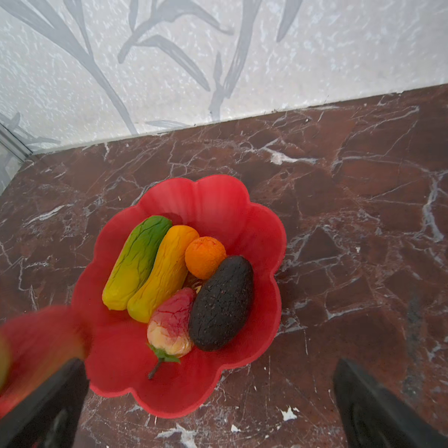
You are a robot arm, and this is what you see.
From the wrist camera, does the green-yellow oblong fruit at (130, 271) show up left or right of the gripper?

Left.

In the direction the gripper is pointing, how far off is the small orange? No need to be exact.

7 inches.

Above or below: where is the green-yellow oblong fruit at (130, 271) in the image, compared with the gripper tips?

Above.

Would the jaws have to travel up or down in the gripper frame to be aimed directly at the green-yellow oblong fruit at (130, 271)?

Down.

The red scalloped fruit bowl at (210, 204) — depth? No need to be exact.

13 inches.

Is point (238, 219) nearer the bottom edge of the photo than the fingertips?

No.

